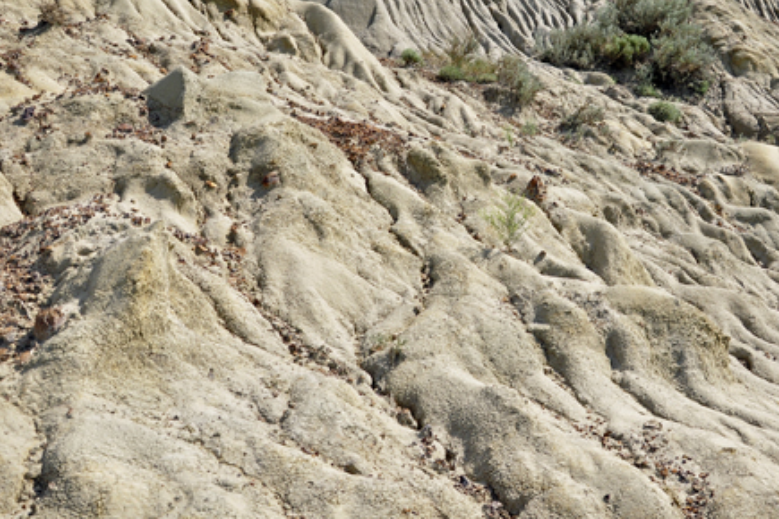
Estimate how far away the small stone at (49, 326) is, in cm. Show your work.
Edges: (41, 308), (41, 342)
Real span ≈ 17.8 cm
Span in the image = 342 - 308 = 34 px
Focal length ≈ 790 px
Distance = focal length × real span / span in the image = 790 × 17.8 / 34 = 413.6 cm
